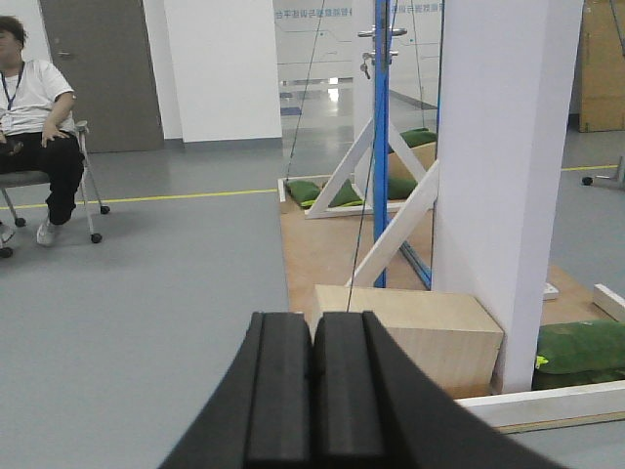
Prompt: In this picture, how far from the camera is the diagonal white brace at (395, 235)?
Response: ~5.9 feet

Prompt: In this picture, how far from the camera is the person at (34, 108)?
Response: ~8.6 feet

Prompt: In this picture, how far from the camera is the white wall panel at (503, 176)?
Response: ~4.1 feet

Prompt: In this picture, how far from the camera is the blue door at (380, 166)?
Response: ~5.9 feet

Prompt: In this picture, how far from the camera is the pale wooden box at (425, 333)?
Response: ~4.2 feet

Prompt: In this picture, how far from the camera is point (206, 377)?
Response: ~5.3 feet

